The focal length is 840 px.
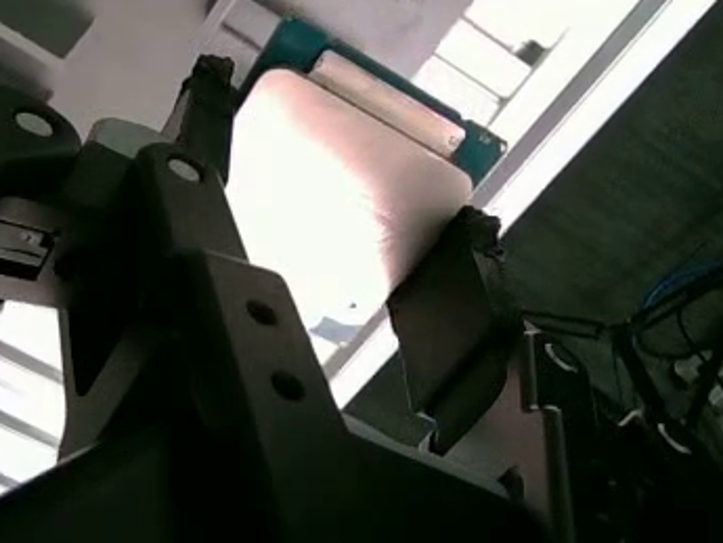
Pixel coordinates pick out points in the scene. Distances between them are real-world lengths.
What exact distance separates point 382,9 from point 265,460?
0.805ft

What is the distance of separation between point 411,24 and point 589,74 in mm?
71

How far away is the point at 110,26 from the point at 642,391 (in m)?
1.123

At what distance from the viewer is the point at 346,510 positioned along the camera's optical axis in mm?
69

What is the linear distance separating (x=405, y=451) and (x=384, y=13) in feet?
0.750

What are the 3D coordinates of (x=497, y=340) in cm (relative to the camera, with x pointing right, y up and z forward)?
(2.0, -1.0, 13.0)

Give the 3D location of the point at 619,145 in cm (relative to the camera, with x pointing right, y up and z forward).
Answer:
(37.7, 18.6, 126.7)

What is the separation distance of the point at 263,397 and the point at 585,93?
273 mm

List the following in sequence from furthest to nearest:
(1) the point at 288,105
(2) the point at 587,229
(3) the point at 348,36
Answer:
(2) the point at 587,229, (3) the point at 348,36, (1) the point at 288,105

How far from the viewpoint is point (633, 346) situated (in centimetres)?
128.0

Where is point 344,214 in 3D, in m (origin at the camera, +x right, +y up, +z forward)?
(-0.003, 0.010, 0.145)

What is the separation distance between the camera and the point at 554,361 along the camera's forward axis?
0.395 ft

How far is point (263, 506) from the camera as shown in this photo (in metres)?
0.066

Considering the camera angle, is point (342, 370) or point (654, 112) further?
point (654, 112)

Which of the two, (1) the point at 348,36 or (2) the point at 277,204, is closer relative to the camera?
(2) the point at 277,204

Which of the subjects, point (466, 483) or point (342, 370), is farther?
point (342, 370)

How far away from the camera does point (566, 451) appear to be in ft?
0.317

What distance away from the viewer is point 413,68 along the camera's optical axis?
0.302 meters

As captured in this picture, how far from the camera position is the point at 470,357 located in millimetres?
133

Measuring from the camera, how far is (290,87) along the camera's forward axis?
13.1 centimetres

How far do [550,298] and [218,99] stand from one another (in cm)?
131.9

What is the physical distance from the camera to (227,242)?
0.321ft

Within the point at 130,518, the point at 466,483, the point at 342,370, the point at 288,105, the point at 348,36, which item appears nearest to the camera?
the point at 130,518
